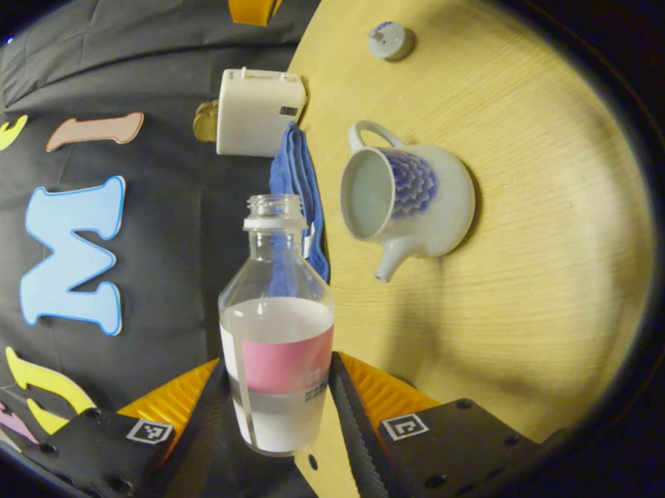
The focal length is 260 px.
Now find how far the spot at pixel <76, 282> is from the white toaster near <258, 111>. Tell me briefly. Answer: They're about 54.6 cm apart.
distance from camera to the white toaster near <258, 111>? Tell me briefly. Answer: I'd say 39.2 cm.
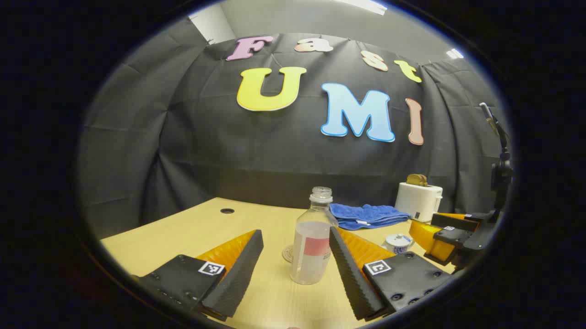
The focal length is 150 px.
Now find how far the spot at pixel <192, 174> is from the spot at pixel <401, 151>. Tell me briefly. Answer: They're about 109.2 cm apart.
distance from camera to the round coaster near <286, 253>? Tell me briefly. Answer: I'd say 28.7 cm.
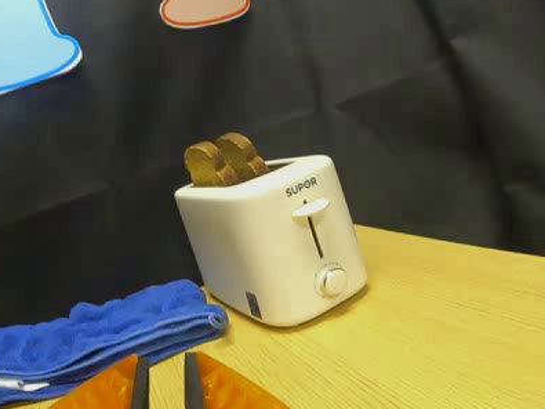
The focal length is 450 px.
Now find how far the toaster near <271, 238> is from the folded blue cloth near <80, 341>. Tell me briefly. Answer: They're about 24.9 cm apart.
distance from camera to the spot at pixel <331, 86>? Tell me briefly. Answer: I'd say 71.3 cm.
